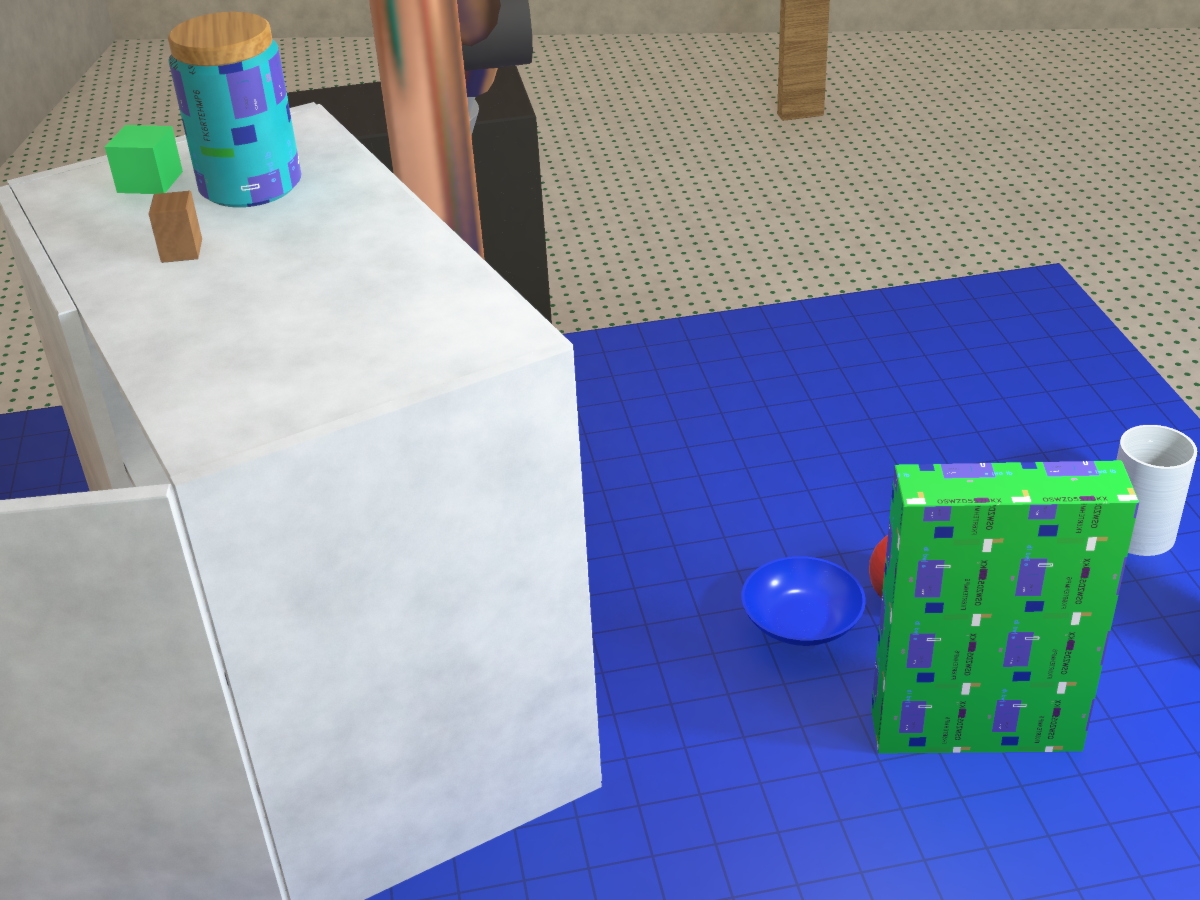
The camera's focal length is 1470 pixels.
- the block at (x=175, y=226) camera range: 113 cm
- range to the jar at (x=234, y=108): 116 cm
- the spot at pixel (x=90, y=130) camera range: 437 cm
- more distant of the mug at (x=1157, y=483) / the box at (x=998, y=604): The mug
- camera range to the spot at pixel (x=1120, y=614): 144 cm
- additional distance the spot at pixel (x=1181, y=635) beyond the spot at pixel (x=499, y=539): 33 cm
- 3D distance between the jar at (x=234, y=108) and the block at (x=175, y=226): 11 cm
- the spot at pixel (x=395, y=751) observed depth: 114 cm
